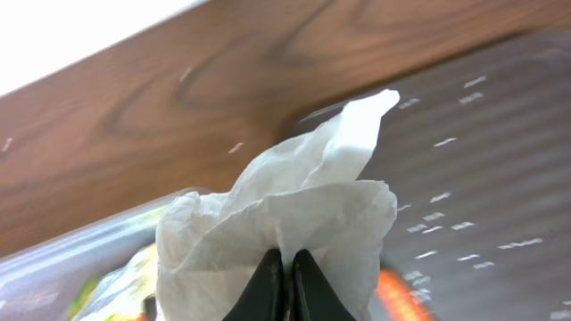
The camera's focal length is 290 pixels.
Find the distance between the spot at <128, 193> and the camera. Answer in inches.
12
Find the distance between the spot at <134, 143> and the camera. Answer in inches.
12
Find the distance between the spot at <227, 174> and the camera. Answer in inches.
11
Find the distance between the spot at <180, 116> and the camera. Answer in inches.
12
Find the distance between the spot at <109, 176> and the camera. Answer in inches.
12
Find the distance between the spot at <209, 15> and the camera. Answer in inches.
13
